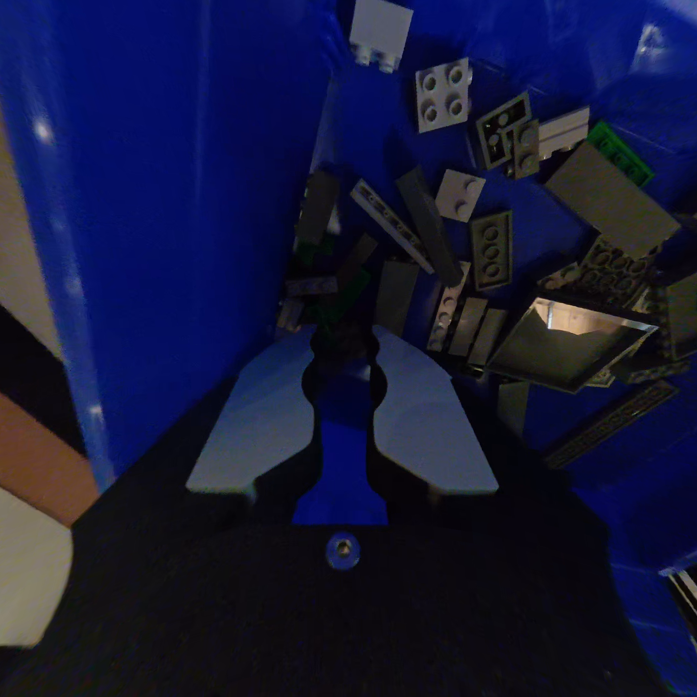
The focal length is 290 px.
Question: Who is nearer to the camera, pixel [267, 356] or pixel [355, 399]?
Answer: pixel [267, 356]

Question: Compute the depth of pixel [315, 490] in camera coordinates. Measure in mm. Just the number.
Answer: 161

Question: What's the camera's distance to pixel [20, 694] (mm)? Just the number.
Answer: 38

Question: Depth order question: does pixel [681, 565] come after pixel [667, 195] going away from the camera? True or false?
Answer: True.

